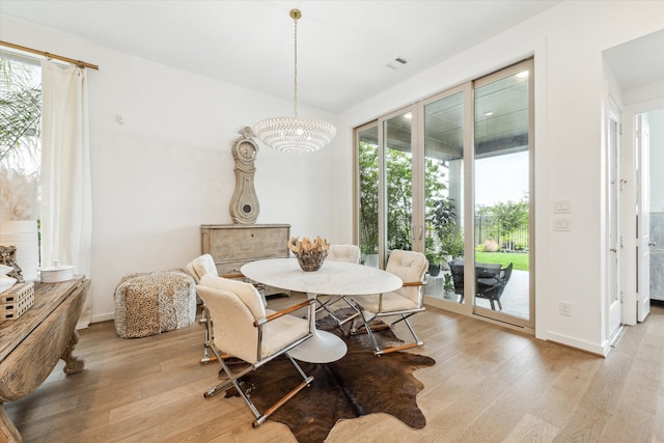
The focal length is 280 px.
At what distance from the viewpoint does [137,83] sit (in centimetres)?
345

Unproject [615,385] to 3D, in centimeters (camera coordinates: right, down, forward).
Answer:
(201, 116, 196)

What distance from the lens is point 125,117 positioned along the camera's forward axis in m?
3.38

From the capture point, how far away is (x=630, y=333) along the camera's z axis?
2.81 metres

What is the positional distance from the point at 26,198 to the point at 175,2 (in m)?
2.10

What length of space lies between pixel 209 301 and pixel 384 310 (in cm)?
146

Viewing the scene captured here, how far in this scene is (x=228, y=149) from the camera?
4.12m

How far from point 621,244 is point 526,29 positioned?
2.51 m

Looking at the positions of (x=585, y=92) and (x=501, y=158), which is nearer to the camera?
(x=585, y=92)

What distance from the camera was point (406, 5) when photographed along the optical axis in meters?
2.59

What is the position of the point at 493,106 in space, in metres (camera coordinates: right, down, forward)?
(1.88, -1.34, 3.22)

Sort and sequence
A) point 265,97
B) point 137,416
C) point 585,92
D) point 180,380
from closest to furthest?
point 137,416 < point 180,380 < point 585,92 < point 265,97

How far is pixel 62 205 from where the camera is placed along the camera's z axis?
292 centimetres

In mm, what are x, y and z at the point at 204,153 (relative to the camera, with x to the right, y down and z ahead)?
(-1798, -969, 3926)

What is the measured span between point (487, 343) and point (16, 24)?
560 centimetres

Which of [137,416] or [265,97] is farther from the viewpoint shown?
[265,97]

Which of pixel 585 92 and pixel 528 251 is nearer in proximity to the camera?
pixel 585 92

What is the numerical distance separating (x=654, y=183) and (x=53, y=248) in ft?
24.6

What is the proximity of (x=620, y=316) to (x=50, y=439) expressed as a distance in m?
4.91

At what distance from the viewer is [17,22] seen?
2779 mm

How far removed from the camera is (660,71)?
266cm

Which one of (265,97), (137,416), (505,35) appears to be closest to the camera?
(137,416)

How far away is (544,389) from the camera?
1923 millimetres
